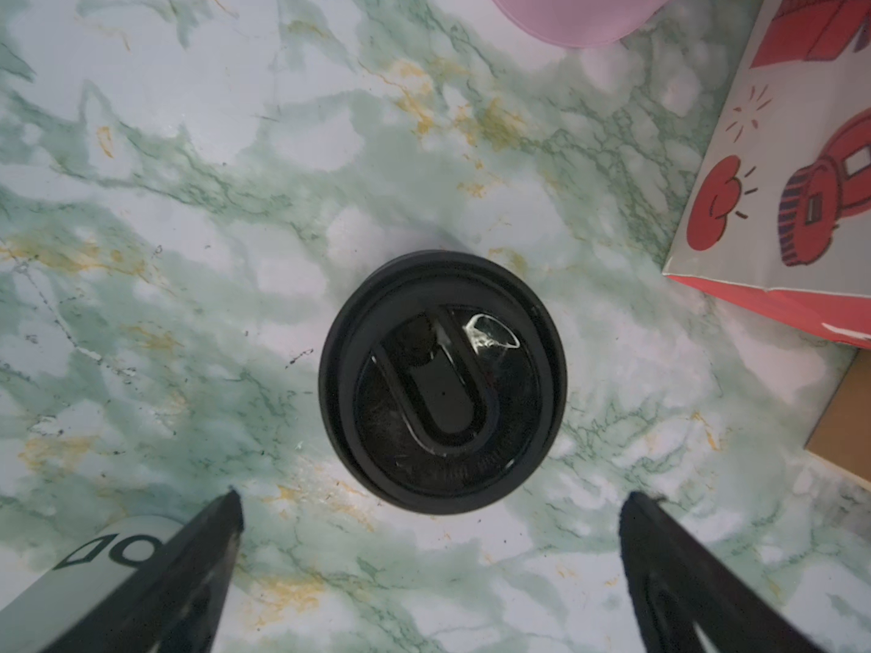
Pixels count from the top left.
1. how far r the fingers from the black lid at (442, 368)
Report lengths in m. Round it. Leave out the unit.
0.05
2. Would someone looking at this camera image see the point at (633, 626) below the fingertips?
yes
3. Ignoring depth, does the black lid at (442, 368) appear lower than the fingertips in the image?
no
